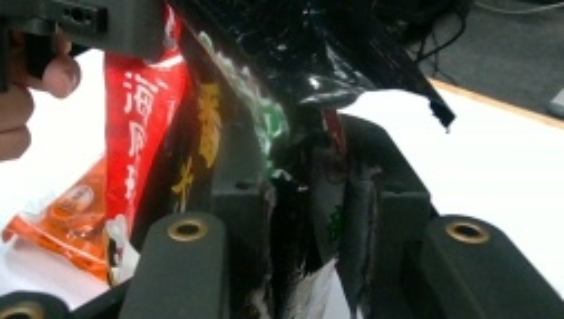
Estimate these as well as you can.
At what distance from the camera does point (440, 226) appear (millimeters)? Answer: 74 mm.
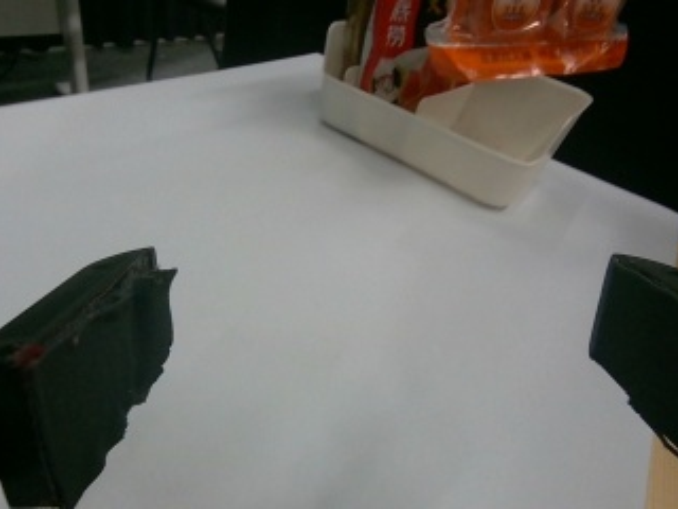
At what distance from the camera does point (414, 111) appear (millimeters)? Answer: 411 mm.
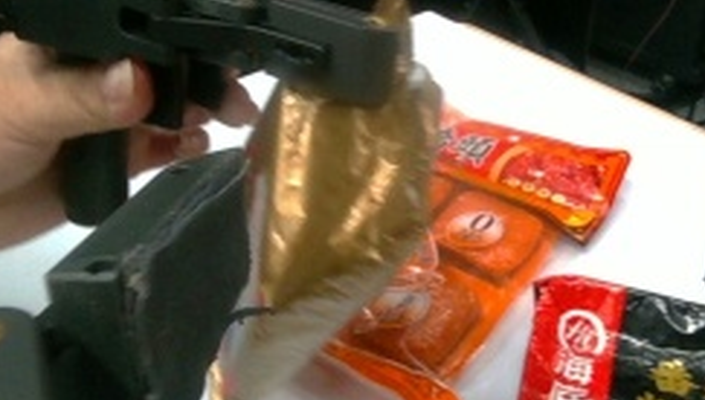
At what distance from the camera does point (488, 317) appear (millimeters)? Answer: 353 mm.
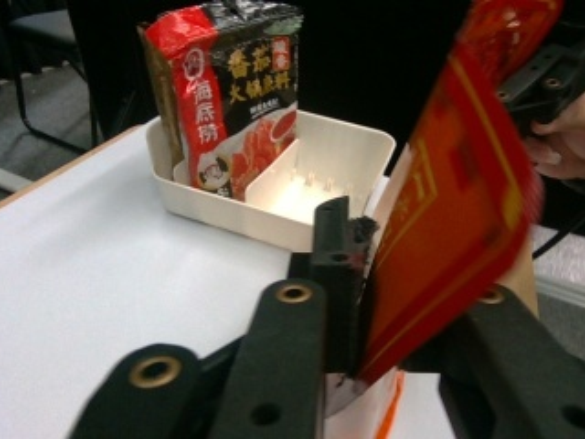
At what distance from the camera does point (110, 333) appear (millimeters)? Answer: 328 mm.
